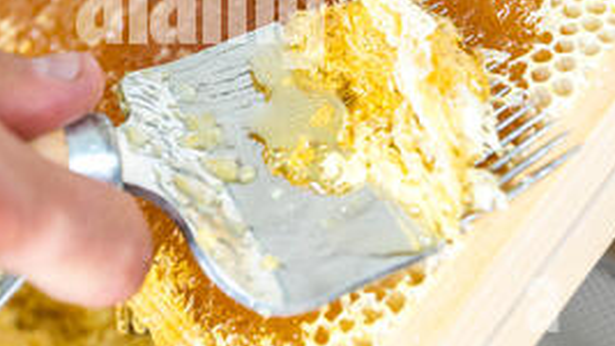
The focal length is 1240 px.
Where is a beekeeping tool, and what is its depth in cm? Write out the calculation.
Location: (245, 194)
Edge pixels: (38, 148), (549, 171)
Size in the image = √((549 - 38)² + (171 - 148)²) = 512 px
Real size ≈ 13.5 cm
Distance from the camera = focal length × real size / size in the image = 1240 × 13.5 / 512 = 32.7 cm
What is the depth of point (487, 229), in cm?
32.0
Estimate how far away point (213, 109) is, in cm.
35.3
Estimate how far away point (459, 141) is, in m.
0.327
